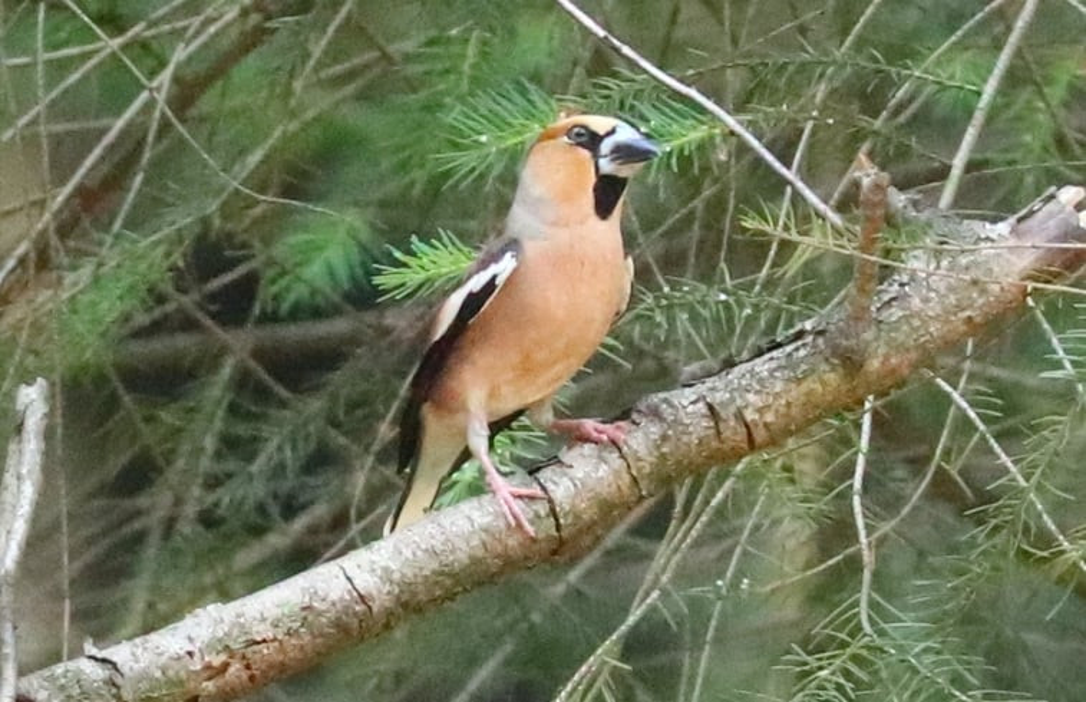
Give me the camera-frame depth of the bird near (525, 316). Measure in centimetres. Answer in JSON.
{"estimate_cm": 93.6}
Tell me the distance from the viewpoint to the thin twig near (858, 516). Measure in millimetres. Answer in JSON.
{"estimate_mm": 880}
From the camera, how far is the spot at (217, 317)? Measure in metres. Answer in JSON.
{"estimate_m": 1.192}
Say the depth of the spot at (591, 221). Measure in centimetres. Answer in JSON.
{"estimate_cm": 95.4}
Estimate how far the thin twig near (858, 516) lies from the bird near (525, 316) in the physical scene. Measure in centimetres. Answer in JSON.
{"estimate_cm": 13.8}
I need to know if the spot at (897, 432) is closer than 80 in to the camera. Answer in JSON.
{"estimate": true}
